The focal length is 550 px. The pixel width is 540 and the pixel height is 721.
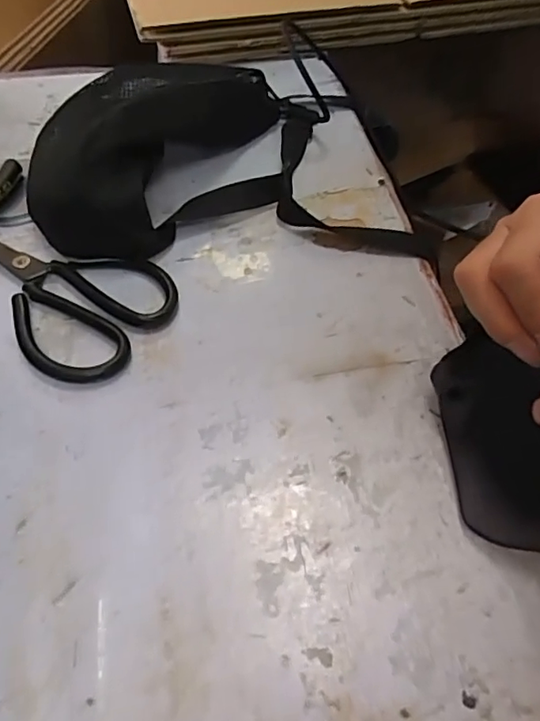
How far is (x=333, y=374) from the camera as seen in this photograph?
0.352 m

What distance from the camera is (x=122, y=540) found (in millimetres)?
296

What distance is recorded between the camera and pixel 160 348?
36.0cm

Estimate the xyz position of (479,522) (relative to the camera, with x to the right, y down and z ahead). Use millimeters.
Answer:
(105, 79, 291)

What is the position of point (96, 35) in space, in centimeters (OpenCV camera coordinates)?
(-29.1, -54.6, 85.4)

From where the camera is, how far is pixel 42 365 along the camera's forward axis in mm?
339

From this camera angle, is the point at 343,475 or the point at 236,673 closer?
the point at 236,673

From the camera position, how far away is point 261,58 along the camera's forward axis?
0.565 m

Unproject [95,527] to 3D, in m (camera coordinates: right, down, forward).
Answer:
(-0.091, 0.084, 0.298)

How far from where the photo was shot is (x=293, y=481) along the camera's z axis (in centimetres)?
31.3

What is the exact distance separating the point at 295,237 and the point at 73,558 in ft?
0.853

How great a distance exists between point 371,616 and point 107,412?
179mm

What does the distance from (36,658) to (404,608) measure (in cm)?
17.1

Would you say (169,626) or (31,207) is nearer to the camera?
(169,626)

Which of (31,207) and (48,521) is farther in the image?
(31,207)

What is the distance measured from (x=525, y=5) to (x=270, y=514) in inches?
25.23

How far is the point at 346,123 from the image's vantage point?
0.501 m

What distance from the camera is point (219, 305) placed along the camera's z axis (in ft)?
1.253

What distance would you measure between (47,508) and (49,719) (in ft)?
0.300

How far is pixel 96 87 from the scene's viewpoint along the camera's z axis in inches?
17.50

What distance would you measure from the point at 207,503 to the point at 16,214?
0.929 feet

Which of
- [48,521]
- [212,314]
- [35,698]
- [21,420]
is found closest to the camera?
[35,698]

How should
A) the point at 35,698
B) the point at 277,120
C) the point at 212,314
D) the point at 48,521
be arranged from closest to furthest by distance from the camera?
the point at 35,698 < the point at 48,521 < the point at 212,314 < the point at 277,120
